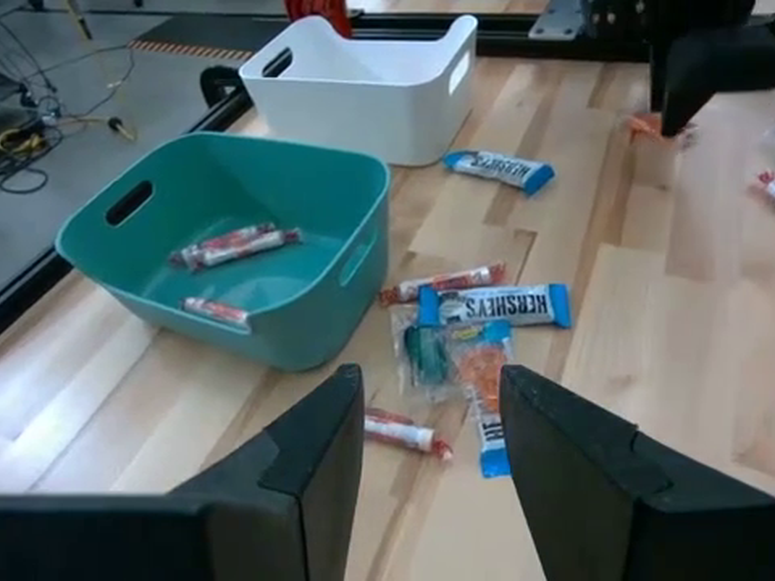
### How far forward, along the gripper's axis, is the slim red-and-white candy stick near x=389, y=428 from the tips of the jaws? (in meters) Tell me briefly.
The slim red-and-white candy stick near x=389, y=428: 0.147 m.

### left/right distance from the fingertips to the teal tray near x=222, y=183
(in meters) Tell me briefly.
Around 0.144 m to the left.

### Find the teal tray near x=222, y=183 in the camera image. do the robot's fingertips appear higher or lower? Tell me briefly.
In the camera image, the robot's fingertips appear lower than the teal tray near x=222, y=183.

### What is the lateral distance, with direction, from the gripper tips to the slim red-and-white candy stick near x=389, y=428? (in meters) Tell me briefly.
From here, 0.008 m to the left.

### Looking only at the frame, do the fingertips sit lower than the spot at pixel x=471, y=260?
Yes.

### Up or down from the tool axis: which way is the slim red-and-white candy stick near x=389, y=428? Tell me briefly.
The gripper should go down.

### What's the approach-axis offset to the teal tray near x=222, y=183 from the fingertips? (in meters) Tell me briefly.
That'd be 0.331 m.

